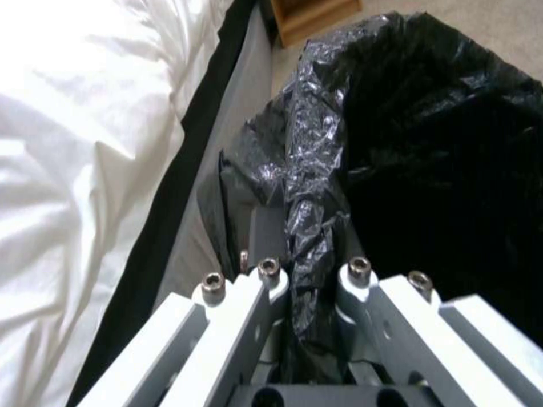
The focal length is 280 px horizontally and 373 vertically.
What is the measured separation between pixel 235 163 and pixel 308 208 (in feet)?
0.195

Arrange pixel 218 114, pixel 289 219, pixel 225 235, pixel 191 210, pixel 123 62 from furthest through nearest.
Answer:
1. pixel 218 114
2. pixel 191 210
3. pixel 123 62
4. pixel 225 235
5. pixel 289 219

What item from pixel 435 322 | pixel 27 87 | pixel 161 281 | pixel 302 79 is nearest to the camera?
pixel 435 322

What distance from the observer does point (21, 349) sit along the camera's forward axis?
0.857ft

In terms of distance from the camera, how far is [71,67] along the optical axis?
34.3 centimetres

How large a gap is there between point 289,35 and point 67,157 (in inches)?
50.65

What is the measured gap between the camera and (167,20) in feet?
1.798

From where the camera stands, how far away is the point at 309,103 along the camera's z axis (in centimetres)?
12.4

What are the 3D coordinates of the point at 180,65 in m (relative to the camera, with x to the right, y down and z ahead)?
(-0.192, -0.217, 0.579)

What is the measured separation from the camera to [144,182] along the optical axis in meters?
0.430

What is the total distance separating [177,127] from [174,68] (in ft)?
0.369

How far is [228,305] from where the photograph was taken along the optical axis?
8.0cm

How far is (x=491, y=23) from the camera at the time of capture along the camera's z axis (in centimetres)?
85.5

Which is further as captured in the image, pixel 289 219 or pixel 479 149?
pixel 479 149

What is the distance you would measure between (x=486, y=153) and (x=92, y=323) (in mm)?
409

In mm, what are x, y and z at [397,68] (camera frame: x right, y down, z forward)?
(70, -56, 153)

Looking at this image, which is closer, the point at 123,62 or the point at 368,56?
the point at 368,56

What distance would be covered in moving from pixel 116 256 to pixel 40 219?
0.324ft

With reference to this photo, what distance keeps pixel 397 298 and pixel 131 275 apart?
43.1 cm

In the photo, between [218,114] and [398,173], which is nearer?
[398,173]

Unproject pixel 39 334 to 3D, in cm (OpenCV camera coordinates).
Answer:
(-23.4, 9.9, 27.6)

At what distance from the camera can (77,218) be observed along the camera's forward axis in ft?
1.056

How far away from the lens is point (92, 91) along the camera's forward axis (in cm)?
35.6
